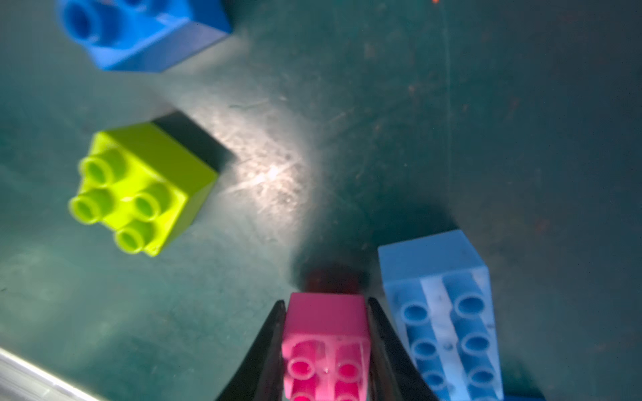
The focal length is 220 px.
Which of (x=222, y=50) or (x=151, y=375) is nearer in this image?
(x=222, y=50)

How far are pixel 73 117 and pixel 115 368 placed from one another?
6.30 inches

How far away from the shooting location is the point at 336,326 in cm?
7.3

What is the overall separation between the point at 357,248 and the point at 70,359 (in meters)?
0.220

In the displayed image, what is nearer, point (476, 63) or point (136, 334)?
point (476, 63)

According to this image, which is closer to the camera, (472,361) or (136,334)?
(472,361)

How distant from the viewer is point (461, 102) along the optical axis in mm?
70

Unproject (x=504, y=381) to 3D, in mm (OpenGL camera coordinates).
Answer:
(93, -88, -113)

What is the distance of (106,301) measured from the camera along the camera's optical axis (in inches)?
5.08

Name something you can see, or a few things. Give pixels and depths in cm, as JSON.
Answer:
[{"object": "light blue brick", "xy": [440, 312], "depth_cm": 7.4}, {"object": "pink brick", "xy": [324, 343], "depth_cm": 7.2}]

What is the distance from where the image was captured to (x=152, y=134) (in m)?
0.081

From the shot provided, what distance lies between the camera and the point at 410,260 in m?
0.079

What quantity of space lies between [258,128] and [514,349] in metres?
0.146

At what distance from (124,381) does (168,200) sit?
173mm

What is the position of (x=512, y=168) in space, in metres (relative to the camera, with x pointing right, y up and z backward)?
(0.065, 0.008, -0.075)

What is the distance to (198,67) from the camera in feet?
0.250

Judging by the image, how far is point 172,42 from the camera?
0.209 feet

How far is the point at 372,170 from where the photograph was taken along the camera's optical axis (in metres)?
0.082
